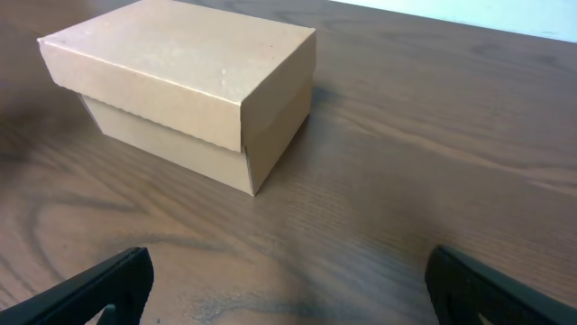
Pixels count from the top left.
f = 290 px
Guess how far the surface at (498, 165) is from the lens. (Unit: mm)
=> 290 mm
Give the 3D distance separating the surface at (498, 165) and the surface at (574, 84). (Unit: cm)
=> 21.8 cm
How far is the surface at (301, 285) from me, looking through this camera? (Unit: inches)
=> 8.4 in
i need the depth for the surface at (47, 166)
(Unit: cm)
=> 28.9 cm
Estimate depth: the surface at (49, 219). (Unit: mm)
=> 250 mm
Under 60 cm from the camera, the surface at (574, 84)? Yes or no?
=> yes
